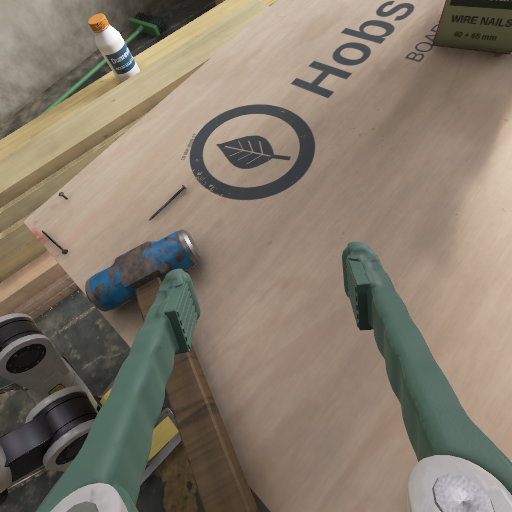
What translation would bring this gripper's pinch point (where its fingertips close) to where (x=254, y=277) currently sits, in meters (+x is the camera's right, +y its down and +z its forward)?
(-0.008, 0.008, 0.157)

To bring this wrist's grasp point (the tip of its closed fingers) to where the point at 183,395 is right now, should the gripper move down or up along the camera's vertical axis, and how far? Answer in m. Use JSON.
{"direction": "down", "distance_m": 0.106}

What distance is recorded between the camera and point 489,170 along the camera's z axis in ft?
1.094

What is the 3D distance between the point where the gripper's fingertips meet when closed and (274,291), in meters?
0.148

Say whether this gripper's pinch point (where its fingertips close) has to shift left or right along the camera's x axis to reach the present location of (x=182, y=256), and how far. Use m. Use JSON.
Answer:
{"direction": "left", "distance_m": 0.083}

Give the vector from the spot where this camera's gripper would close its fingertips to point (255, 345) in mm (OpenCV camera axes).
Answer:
(-7, 72, 125)

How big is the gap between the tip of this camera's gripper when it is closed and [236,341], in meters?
0.151

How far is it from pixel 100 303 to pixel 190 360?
11.7 cm

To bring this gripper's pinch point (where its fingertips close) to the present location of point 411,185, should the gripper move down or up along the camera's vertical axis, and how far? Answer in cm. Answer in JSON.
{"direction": "up", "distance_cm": 9.4}

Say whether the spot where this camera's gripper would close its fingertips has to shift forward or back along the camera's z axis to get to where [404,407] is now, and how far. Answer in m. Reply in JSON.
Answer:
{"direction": "back", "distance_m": 0.086}

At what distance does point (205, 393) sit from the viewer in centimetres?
26.9

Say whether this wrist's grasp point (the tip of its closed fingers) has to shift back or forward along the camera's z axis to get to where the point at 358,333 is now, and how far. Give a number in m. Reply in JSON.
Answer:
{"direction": "forward", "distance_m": 0.112}

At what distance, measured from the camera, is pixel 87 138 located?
1.009 metres

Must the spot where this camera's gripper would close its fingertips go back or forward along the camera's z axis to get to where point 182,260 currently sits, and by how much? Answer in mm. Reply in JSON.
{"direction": "forward", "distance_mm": 145}

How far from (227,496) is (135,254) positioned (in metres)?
0.229

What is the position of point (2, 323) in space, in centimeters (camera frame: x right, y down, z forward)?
(-48.9, 13.0, 59.3)

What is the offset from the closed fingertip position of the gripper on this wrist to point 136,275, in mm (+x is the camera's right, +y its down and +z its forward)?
(-128, 4, 137)

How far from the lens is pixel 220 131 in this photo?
44.1cm

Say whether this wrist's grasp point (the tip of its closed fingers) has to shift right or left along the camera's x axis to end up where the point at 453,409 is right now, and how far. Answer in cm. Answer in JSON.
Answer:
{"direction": "right", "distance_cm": 4.1}
